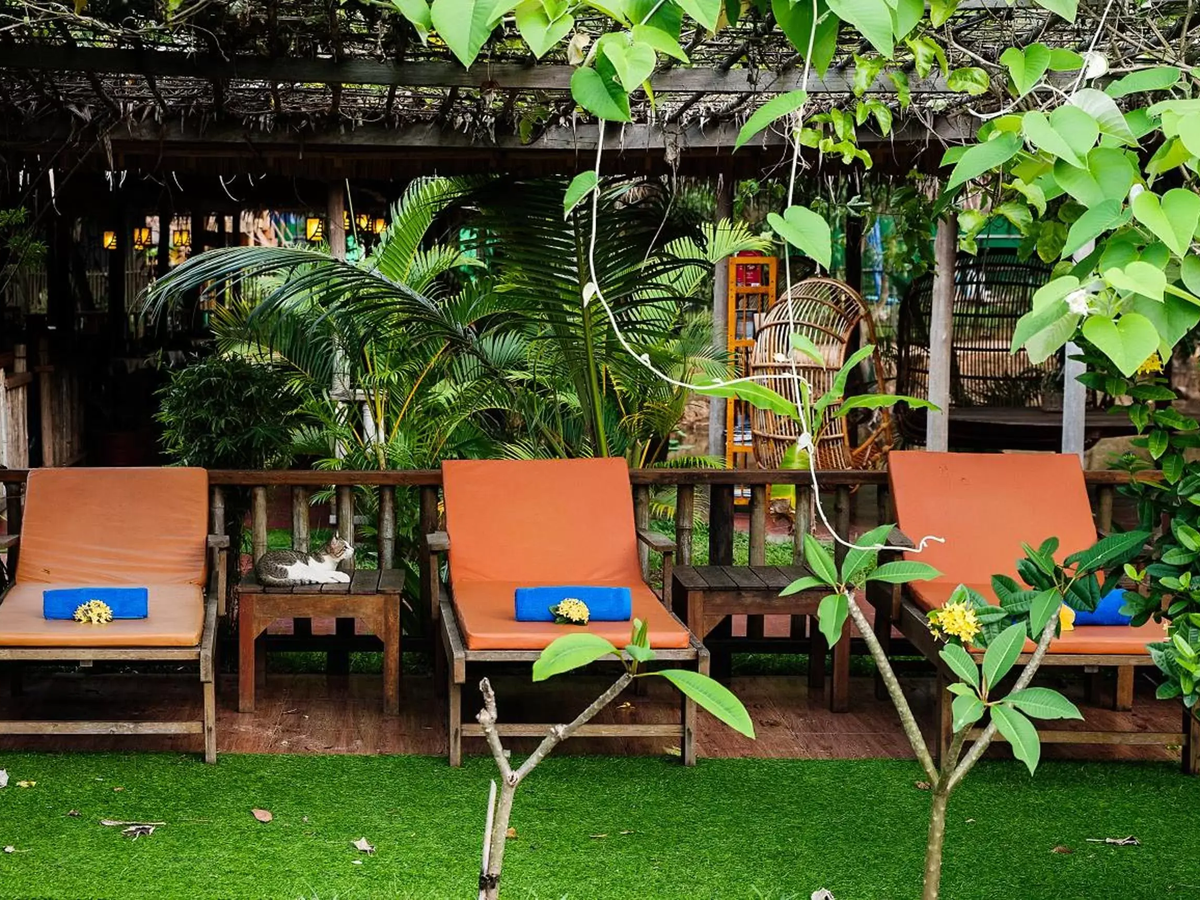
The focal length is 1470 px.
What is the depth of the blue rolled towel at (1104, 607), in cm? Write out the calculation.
Endpoints: (1074, 617), (1131, 616)
True size: about 19.8 cm
Size in the image = sqrt((1131 - 1074)^2 + (617 - 616)^2) = 57 px
Depth = focal length * true size / size in the image = 1470 * 19.8 / 57 = 510.6 cm
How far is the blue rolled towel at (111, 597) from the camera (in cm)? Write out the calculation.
Endpoints: (42, 603), (148, 602)
True size: about 35.7 cm
Size in the image = sqrt((148 - 42)^2 + (603 - 602)^2) = 106 px
Depth = focal length * true size / size in the image = 1470 * 35.7 / 106 = 495.1 cm
